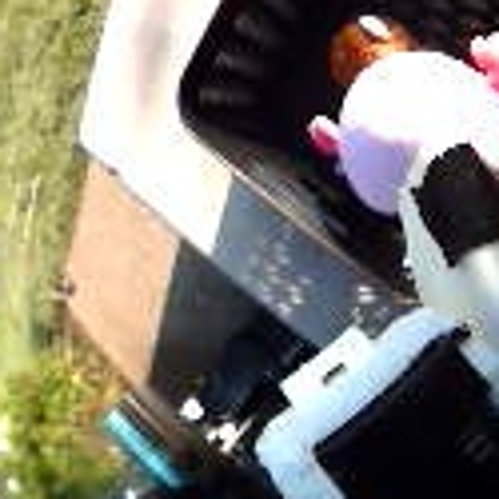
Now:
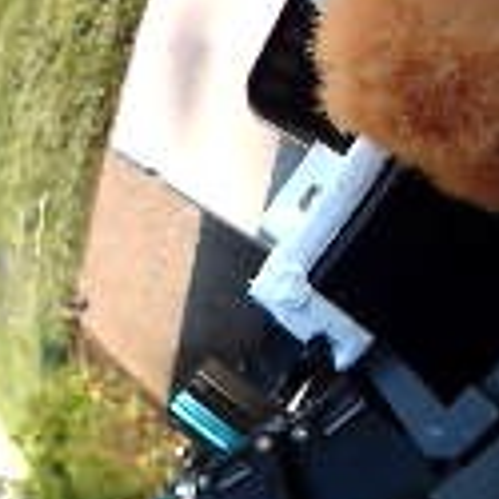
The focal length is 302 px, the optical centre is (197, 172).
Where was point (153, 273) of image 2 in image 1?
[136, 266]
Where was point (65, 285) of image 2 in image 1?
[54, 268]
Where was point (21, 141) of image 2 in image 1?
[19, 121]
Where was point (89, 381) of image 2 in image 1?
[72, 364]
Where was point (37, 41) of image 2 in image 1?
[38, 21]
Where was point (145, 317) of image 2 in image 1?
[127, 308]
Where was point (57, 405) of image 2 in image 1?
[38, 387]
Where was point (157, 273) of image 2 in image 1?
[140, 266]
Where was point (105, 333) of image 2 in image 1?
[90, 318]
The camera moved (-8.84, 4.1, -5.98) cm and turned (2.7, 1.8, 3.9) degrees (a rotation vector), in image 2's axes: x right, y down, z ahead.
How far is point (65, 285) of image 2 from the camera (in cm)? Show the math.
Match in image 1: (54, 268)
Lens distortion: too large to triangulate
Depth by eye ≈ 190.8 cm
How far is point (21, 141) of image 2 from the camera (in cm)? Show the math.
Match in image 1: (19, 121)
Lens distortion: too large to triangulate
Depth by eye ≈ 201.6 cm
